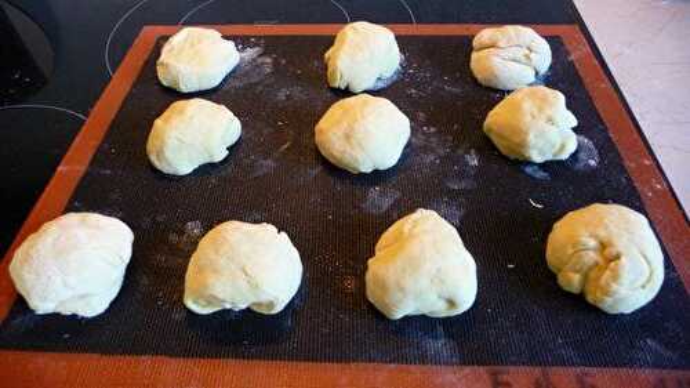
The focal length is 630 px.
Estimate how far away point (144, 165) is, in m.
0.422
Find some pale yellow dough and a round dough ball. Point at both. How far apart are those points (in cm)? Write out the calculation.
Pale yellow dough: pixel (607, 257), depth ~ 34.1 cm
Round dough ball: pixel (73, 264), depth ~ 33.9 cm
Offset across the image ~ 28.6 cm
Depth offset = 34.1 - 33.9 = 0.2 cm
Total distance = sqrt(offset across the image**2 + depth offset**2) = sqrt(28.6**2 + 0.2**2) = 28.6 cm
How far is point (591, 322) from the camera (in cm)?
34.4
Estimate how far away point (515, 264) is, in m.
0.369
